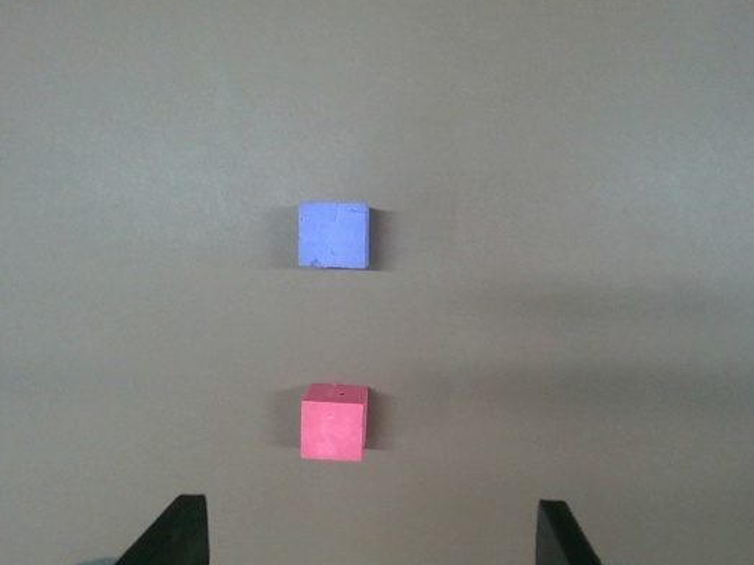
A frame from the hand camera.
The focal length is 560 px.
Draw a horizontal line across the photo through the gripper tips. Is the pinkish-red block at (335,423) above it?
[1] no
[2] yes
2
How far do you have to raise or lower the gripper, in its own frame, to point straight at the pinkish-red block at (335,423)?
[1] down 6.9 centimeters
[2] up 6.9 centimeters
1
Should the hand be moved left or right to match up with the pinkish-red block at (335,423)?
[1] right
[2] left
2
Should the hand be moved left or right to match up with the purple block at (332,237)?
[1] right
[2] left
2
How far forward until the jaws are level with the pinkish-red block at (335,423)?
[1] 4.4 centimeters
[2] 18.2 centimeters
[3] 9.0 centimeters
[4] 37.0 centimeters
4
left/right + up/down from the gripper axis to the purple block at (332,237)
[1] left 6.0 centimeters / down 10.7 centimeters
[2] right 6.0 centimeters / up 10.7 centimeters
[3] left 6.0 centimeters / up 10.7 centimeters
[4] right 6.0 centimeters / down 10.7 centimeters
3
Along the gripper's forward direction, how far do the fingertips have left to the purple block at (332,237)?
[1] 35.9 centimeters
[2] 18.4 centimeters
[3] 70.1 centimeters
1
